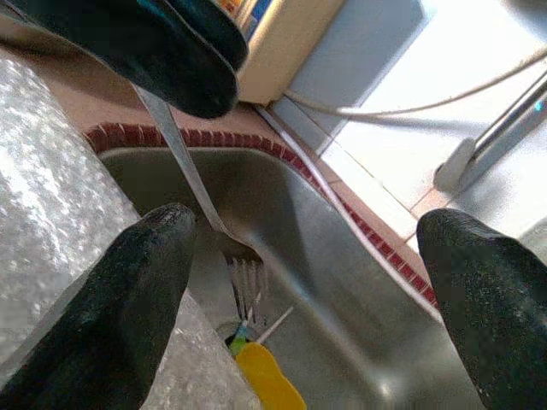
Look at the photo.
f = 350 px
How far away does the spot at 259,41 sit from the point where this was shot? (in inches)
The depth is 16.3 inches.
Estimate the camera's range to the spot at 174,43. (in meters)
Somewhere near 0.085 meters.
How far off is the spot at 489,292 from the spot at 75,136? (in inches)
It's about 8.6 inches.
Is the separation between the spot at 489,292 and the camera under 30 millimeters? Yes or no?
no
